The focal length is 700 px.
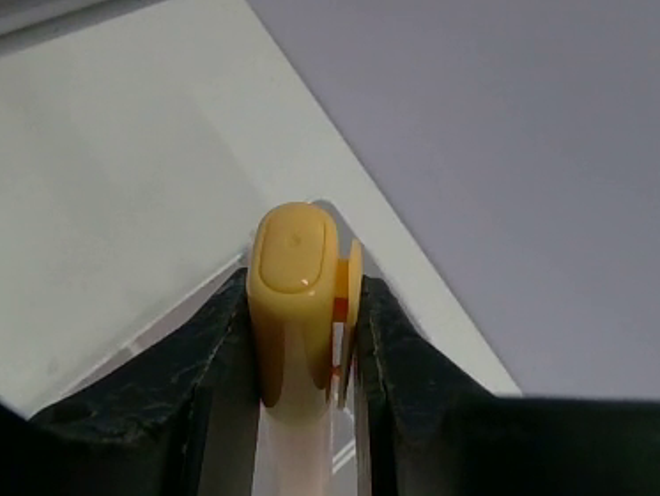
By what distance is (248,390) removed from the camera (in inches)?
5.08

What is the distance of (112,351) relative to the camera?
1.195 ft

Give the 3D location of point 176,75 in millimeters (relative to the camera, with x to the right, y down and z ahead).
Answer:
(-102, -114, 456)

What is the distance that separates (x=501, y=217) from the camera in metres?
0.498

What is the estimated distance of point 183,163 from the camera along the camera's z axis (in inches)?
17.14

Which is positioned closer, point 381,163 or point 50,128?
point 50,128

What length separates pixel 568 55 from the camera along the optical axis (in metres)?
0.414

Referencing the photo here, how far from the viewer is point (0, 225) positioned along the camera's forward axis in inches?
13.78

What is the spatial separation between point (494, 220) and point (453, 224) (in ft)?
0.110

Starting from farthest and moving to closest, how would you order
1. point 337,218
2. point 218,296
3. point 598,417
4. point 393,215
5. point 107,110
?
point 393,215, point 337,218, point 107,110, point 218,296, point 598,417

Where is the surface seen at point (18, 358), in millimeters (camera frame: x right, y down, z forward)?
(-149, 53, 335)

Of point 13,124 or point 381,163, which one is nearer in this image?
point 13,124

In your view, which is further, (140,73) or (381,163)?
(381,163)

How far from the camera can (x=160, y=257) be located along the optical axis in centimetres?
40.2

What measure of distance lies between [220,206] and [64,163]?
0.325 feet

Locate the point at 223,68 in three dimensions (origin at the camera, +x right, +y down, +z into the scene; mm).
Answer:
(-75, -127, 485)

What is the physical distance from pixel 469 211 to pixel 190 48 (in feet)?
0.755

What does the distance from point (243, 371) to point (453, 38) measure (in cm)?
38.0

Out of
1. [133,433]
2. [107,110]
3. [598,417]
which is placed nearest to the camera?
[598,417]

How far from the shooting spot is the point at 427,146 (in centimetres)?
50.2

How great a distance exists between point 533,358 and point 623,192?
0.165m

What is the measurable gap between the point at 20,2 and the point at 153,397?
0.434 meters

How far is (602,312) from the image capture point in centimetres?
49.2
